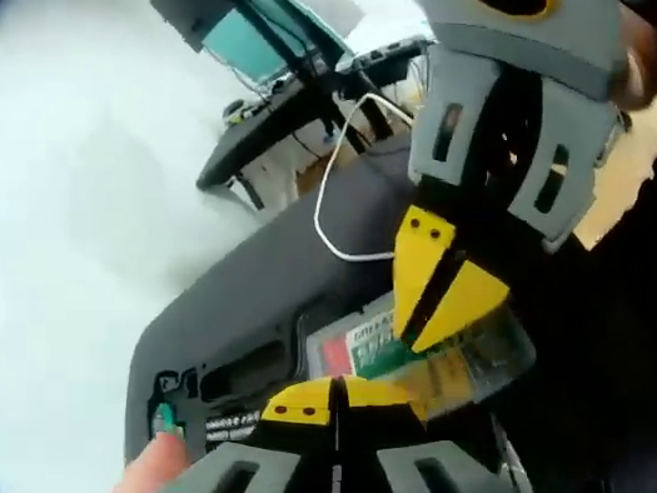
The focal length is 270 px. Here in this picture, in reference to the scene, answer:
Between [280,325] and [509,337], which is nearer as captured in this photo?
[509,337]

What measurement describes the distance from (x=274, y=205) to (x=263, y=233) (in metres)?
0.973

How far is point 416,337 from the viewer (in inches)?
4.28

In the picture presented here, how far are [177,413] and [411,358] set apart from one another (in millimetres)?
230

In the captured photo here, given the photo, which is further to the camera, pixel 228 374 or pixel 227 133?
pixel 227 133

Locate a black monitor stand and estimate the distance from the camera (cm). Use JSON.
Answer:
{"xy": [264, 135], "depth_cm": 84.5}

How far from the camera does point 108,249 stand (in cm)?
49.3

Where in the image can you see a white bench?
(64,209)

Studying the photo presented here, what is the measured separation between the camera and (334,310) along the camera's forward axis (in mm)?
160

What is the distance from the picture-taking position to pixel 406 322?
10.5 cm

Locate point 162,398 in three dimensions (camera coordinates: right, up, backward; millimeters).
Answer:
(-185, -164, -213)

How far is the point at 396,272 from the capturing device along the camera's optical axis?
0.108m

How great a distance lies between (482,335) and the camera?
0.101 metres

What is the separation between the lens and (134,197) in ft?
2.099

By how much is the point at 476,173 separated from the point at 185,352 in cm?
33.6

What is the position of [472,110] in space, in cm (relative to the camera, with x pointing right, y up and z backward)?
(5.3, 5.2, -8.0)

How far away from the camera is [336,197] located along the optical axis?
0.285 meters

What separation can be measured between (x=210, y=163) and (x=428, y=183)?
3.562ft

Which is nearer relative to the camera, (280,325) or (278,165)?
(280,325)
